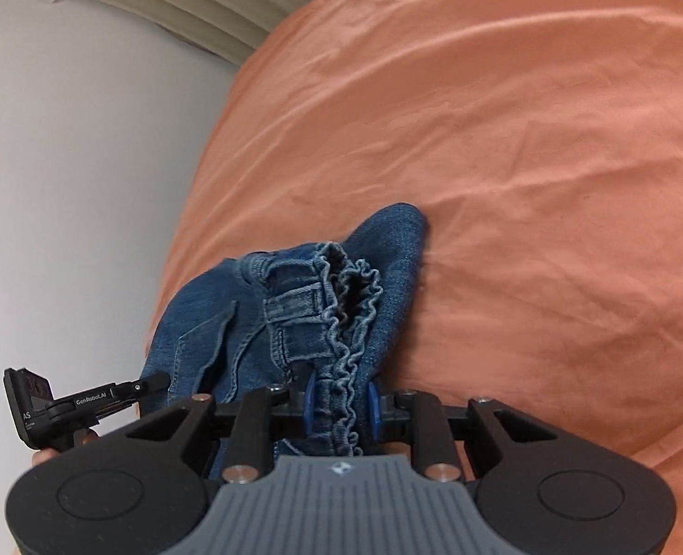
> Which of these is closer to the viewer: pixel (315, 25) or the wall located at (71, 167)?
Pretty sure it's pixel (315, 25).
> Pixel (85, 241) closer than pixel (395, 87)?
no
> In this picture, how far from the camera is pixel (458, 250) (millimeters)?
Pixel (458, 250) sits about 157 mm away.
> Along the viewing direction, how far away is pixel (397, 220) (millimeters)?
Somewhere near 172 mm.
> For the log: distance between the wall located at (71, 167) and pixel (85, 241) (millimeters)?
Estimated: 281 mm.
